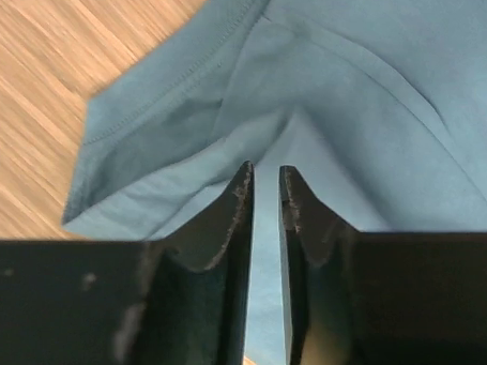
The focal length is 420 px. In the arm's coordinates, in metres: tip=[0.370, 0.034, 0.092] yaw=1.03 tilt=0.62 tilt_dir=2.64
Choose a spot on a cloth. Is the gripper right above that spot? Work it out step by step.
Cloth: at (387, 43)
Where the gripper would land: (273, 121)
Error right in the image ≈ 0.056 m
Error up in the image ≈ 0.042 m
Image right, in the arm's axes = (cos(yaw), sin(yaw)) = (cos(1.03), sin(1.03)) = (0.515, 0.857)
Image up, in the arm's axes = (-sin(yaw), cos(yaw)) = (-0.857, 0.515)
Move = error right × image right + error up × image up = 0.056 × (0.515, 0.857) + 0.042 × (-0.857, 0.515) = (-0.007, 0.070) m
Target = tip + move = (0.370, 0.034) + (-0.007, 0.070) = (0.363, 0.104) m
Length of the move = √((-0.007)² + 0.070²) = 0.070 m
Lined up (within 0.02 m)? 0.070 ≥ 0.02, so no
